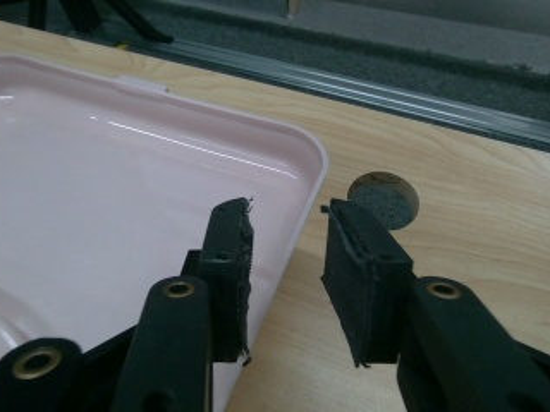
> Which is nearer to us in this shot, point (531,323) or point (375,345)? Tell me briefly.
Comparing point (531,323) with point (375,345), the nearer to the camera is point (375,345).
> Which is nearer to us in this shot, point (85,47) or point (186,23)? Tell me briefly.
Comparing point (85,47) with point (186,23), the nearer to the camera is point (85,47).
> Which is nearer to us in this shot, point (291,375) or point (220,76)? Tell me briefly.
Comparing point (291,375) with point (220,76), the nearer to the camera is point (291,375).
> Work out how far point (339,268) is from point (291,375). A rough figure will do. Tell me briefly.
A straight line from point (339,268) to point (291,375) would be 15 centimetres long.
> What's the range from the camera to point (339,268)? A rough figure will do. Tell me briefly.
The distance from the camera to point (339,268) is 9 centimetres.
> Point (220,76) from point (85,47), distance? A rough figure will do. Tell me briefly.
Going straight from point (220,76) to point (85,47) covers 16 centimetres.
